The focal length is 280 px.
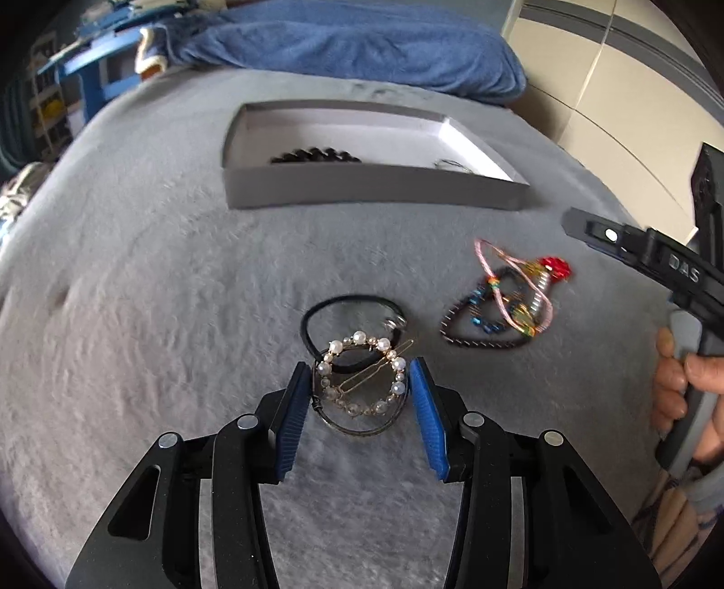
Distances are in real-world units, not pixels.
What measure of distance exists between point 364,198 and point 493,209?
14.6 centimetres

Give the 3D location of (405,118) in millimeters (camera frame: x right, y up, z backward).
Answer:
(60, 254, -328)

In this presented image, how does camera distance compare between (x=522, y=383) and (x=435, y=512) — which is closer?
(x=435, y=512)

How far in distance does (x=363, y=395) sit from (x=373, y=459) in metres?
0.030

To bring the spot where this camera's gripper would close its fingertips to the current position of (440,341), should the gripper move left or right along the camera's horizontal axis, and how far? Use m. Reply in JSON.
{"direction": "right", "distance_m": 0.044}

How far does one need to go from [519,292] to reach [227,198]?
0.746ft

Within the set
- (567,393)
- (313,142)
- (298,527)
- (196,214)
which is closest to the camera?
(298,527)

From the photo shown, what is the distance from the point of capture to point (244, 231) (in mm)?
176

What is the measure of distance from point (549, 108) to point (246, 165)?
5.690ft

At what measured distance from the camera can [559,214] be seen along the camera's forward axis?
1.014ft

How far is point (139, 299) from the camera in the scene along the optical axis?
13.0cm

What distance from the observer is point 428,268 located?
0.185 metres

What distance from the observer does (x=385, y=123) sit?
328mm

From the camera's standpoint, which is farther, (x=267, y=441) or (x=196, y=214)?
(x=196, y=214)

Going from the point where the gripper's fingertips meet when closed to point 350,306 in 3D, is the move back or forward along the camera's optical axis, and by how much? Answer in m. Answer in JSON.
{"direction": "forward", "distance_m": 0.026}

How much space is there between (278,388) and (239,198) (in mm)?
137

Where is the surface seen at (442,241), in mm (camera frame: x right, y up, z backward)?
(62, 45, -206)

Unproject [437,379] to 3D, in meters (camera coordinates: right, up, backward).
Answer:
(0.039, -0.042, -0.139)

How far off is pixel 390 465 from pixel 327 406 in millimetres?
40

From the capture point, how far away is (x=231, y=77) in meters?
0.497

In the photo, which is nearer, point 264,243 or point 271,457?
point 271,457

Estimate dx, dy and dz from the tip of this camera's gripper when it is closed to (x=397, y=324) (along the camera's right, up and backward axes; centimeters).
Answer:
(2.0, 2.1, -2.5)

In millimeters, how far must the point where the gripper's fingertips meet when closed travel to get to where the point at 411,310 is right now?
51

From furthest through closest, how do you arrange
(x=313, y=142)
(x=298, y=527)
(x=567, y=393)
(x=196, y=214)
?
1. (x=313, y=142)
2. (x=196, y=214)
3. (x=567, y=393)
4. (x=298, y=527)

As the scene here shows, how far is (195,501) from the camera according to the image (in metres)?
0.054

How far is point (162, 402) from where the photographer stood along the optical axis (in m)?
0.102

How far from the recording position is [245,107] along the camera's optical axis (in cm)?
25.7
